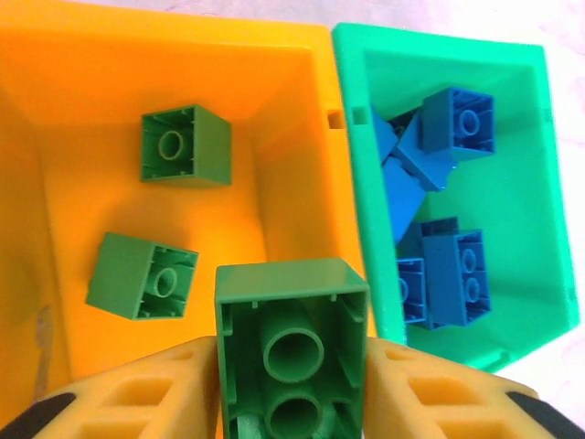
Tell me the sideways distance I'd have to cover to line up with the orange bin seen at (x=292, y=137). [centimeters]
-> 0.2 centimetres right
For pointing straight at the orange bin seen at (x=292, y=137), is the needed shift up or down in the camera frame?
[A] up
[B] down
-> A
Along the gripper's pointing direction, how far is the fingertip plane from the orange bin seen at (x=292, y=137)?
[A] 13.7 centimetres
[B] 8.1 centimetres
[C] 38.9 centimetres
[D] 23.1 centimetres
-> B
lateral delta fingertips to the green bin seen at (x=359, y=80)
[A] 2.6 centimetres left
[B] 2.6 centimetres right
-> B
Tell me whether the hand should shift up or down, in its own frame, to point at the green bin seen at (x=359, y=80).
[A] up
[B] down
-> A
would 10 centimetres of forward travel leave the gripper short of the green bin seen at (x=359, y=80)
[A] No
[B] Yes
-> A
